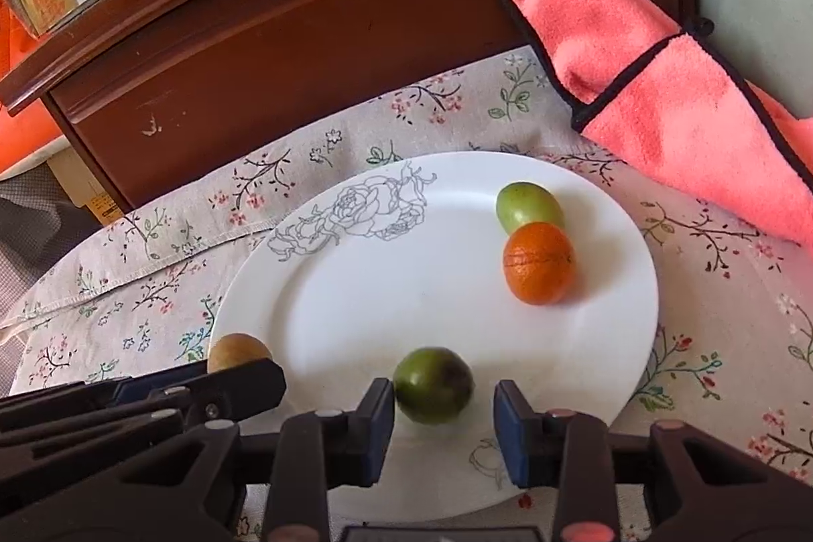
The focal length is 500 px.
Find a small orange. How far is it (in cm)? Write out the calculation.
Pixel: (537, 256)
Edges: (532, 222), (545, 303)
Span in the image = sqrt((545 - 532)**2 + (303 - 222)**2) = 82 px
Physical span ~ 3.2 cm
Distance from the camera = focal length * physical span / span in the image = 500 * 3.2 / 82 = 19.5 cm
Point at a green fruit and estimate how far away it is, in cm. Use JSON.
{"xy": [433, 380], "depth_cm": 14.2}
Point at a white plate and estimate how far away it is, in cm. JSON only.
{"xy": [388, 266], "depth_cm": 24.6}
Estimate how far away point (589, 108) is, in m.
0.258
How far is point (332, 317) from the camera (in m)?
0.231
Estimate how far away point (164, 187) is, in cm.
32.2
